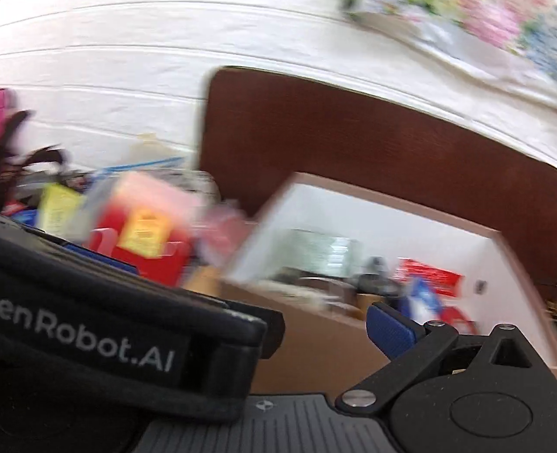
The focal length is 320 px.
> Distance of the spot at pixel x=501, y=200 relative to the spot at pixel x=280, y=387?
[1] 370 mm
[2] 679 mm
[1] 370 mm
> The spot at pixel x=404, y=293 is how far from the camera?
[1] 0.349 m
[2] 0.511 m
[1] 0.349 m
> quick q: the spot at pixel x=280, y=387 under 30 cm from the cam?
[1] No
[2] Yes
[2] Yes
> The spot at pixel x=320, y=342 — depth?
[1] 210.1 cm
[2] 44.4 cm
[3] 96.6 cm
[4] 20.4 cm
[4] 20.4 cm
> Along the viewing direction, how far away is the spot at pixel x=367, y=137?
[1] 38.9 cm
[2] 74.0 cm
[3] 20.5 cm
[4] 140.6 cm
[1] 38.9 cm
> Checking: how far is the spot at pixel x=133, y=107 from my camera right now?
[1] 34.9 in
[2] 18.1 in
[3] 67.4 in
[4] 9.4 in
[2] 18.1 in
